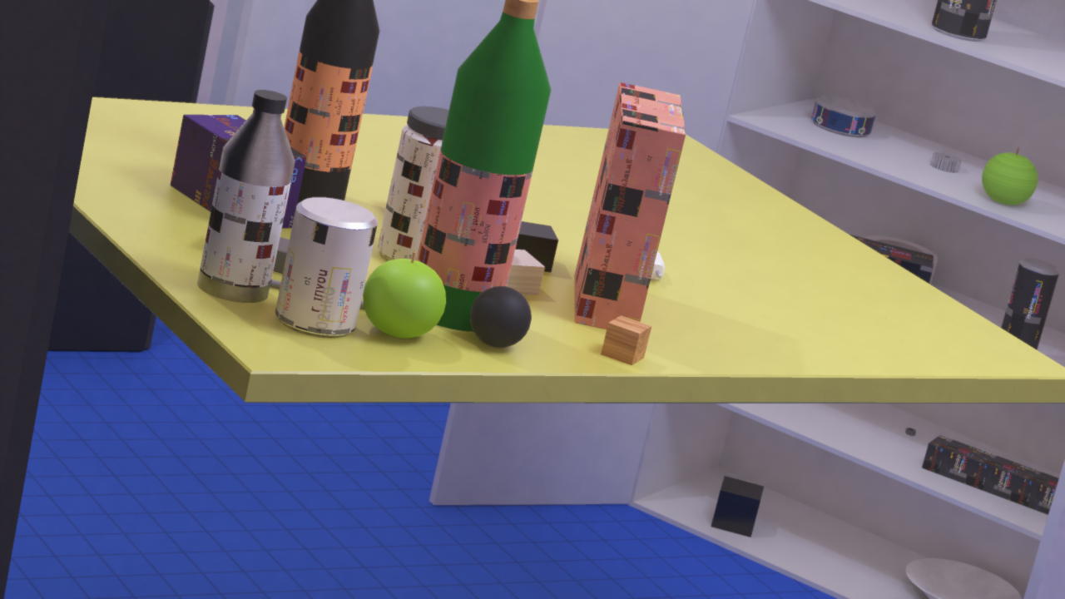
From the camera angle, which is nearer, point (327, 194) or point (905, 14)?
point (327, 194)

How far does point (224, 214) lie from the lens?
8.626 ft

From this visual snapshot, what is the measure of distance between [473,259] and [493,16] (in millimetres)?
2806

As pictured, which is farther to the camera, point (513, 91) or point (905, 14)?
point (905, 14)

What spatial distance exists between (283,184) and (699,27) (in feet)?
4.473

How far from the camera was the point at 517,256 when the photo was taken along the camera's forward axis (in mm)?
2865

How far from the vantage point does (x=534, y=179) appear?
10.684 ft

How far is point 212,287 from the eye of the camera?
2649 mm

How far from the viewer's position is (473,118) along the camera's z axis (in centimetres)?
265.1

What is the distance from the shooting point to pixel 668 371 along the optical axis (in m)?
2.729

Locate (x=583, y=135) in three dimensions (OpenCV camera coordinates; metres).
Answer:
(0.061, -0.196, 3.488)

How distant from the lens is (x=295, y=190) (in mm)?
2877

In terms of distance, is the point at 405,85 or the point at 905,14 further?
the point at 405,85

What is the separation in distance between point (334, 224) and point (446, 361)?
163 mm

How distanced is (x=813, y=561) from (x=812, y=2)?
0.779 m

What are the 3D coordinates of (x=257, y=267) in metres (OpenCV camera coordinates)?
(-0.249, -0.029, 2.645)

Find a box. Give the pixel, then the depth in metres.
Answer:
(628, 205), 2.767 metres

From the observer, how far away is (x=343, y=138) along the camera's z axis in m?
2.958

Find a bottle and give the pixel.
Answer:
(486, 163)
